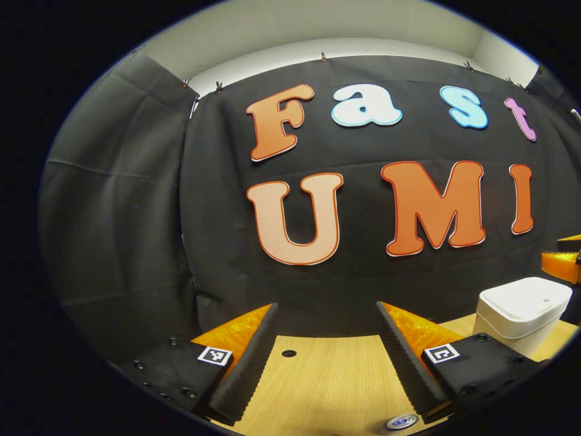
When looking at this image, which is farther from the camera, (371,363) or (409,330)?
(371,363)

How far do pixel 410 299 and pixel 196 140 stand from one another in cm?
105.8

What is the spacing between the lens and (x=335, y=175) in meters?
0.537

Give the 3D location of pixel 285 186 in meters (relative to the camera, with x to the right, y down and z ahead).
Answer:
(-0.016, -0.113, 0.599)

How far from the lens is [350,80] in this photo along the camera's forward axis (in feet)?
1.771

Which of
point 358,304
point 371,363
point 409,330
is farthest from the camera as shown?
point 358,304

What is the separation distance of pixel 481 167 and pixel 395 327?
66.3cm

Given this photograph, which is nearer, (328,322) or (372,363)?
(372,363)

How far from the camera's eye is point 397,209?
472 mm

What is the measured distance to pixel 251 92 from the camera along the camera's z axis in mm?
675

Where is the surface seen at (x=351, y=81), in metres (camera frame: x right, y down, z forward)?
(0.201, -0.598, 0.538)

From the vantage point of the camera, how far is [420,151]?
455mm

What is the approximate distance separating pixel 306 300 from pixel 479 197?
67.4cm

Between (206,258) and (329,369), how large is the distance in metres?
0.590

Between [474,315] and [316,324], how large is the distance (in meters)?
0.634

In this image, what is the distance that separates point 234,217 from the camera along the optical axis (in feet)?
2.197

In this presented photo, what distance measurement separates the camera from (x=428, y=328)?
0.255 feet

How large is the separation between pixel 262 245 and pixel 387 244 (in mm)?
385

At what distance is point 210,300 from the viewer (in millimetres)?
660

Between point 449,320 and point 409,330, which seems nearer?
point 409,330

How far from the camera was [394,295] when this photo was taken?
47.9cm

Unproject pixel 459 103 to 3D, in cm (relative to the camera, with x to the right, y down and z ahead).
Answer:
(59.1, -50.6, 38.3)

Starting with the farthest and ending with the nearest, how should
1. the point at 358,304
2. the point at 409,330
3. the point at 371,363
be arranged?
the point at 358,304 → the point at 371,363 → the point at 409,330
